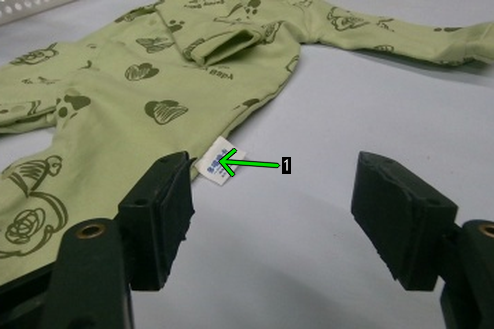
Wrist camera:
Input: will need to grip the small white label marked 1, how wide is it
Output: around 2.0 cm
